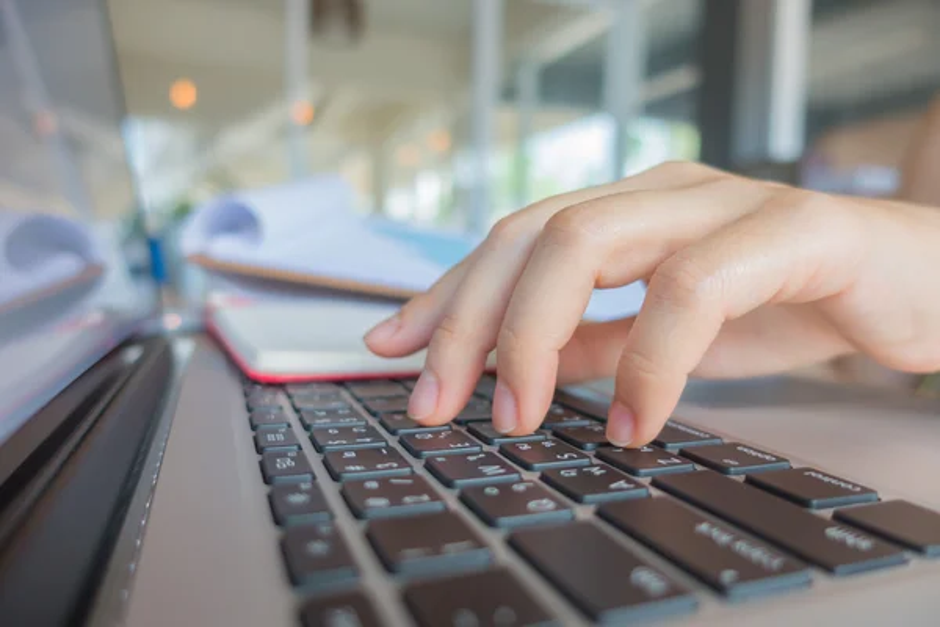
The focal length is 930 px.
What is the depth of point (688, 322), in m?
0.205
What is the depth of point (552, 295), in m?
0.220
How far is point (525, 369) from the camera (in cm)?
21.6
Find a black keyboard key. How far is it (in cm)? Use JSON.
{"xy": [782, 524], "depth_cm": 15.2}
